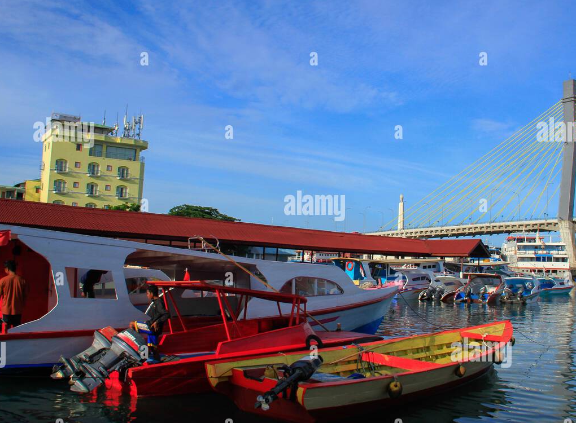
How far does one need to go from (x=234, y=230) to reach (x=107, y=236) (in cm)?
538

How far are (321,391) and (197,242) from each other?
1406 cm

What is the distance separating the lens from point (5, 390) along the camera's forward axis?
969cm

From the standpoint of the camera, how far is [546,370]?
1218 cm

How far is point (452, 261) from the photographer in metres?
53.4

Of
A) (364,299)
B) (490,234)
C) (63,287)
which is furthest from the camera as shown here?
(490,234)

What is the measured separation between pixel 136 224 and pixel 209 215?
127 ft

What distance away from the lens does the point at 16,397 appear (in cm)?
923

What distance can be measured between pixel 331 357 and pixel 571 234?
65.4m

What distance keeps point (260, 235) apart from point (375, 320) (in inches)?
343

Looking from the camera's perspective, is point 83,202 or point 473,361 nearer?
point 473,361

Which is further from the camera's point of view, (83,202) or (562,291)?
(83,202)

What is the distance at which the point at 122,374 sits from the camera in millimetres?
9466

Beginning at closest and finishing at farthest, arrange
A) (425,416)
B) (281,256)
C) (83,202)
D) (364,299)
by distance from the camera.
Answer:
(425,416)
(364,299)
(281,256)
(83,202)

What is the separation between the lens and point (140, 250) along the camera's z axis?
11.8 meters

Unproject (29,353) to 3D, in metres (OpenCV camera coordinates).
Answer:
(-4.77, 2.64, 9.96)

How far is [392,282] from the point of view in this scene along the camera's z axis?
34817 mm

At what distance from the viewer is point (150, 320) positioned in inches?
425

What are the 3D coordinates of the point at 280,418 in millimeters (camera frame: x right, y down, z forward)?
(-117, 3198, 8107)

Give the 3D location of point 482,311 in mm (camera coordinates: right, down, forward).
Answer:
(10548, 5436, 28156)

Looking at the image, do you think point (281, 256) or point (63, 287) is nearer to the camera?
point (63, 287)

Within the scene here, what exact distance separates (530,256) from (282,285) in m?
66.8

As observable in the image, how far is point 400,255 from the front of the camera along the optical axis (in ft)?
95.3
